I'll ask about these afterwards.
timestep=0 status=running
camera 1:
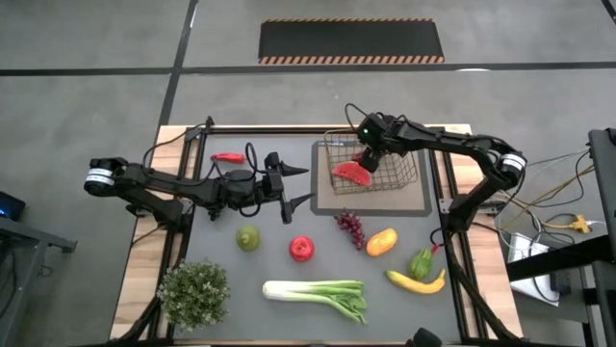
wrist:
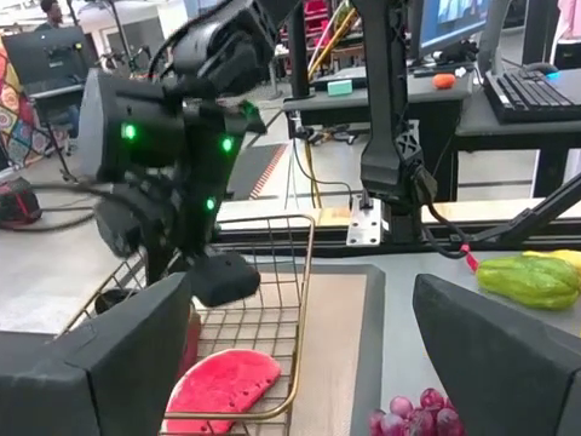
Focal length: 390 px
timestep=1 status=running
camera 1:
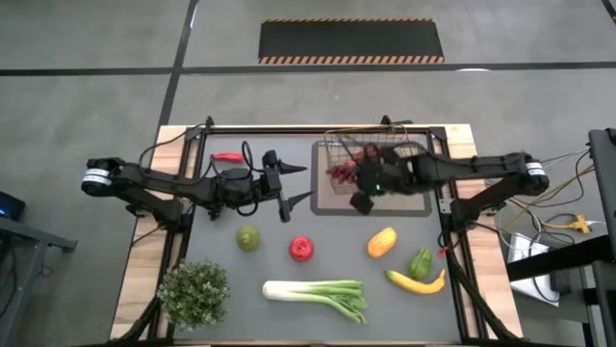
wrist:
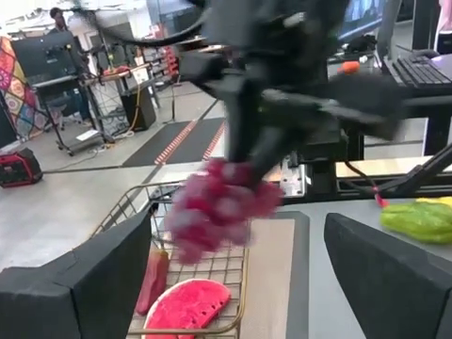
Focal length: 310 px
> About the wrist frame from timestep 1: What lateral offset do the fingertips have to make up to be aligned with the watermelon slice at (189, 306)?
Left 0.040 meters.
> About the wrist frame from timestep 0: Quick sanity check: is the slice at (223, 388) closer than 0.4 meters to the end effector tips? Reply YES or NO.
YES.
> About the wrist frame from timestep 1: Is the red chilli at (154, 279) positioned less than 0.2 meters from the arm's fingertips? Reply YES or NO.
NO.
